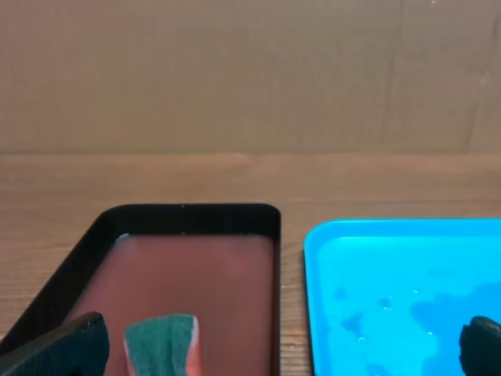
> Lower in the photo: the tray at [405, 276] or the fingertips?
The fingertips are lower in the photo.
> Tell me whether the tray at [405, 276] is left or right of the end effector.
right
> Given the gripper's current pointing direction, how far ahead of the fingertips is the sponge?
About 0.107 m along the axis.
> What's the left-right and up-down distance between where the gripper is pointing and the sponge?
Approximately 0.084 m left and 0.129 m down.
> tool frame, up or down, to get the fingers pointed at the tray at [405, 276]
Shift down.
